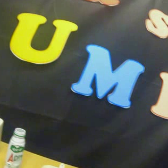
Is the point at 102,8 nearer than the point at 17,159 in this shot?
No

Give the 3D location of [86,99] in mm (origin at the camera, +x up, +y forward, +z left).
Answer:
(-91, 893, -15)

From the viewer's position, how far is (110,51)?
0.921 metres

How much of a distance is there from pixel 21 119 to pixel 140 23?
0.921 m

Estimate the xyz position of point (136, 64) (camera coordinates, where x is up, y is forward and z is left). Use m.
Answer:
(0.138, 0.941, -0.286)

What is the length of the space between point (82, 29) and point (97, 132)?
0.638 meters

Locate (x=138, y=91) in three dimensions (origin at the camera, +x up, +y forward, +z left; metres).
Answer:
(-0.038, 0.935, -0.296)

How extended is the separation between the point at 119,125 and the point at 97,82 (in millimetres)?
293

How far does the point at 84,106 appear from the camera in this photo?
2.921ft

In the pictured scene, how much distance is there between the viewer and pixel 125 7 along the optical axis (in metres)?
0.944

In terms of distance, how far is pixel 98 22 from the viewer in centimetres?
91.6

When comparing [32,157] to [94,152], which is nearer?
[32,157]

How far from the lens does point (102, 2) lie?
924 mm

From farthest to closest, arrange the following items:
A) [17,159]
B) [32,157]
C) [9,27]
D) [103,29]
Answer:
[103,29]
[9,27]
[32,157]
[17,159]

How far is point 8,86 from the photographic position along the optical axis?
0.827 metres

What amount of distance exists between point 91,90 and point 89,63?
0.165 m

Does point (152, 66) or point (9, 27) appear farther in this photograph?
point (152, 66)

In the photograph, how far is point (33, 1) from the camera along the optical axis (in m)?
0.856

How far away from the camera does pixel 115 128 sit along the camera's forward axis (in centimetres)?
90.9

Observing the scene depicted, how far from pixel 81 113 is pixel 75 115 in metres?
0.030

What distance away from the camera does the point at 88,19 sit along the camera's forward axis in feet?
2.974

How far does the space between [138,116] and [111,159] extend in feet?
1.057

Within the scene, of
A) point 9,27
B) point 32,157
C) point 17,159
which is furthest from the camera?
point 9,27
